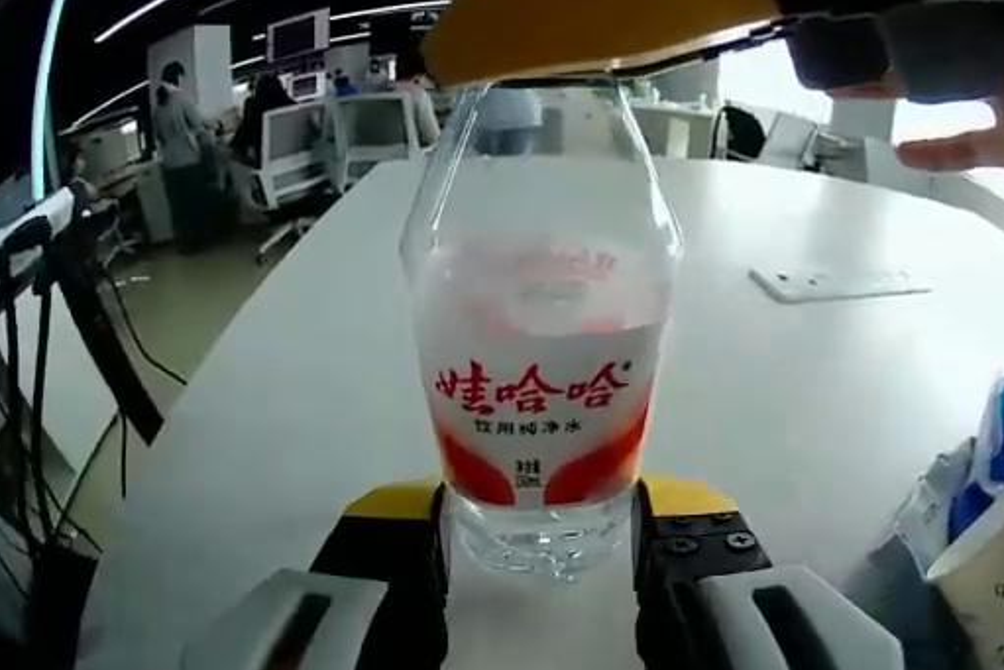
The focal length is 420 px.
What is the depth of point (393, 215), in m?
0.476
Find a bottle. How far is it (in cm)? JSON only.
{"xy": [541, 244], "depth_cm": 6.6}
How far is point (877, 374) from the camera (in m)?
0.215
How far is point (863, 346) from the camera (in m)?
0.244
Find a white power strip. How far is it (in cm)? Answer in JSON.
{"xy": [790, 287], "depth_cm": 31.9}
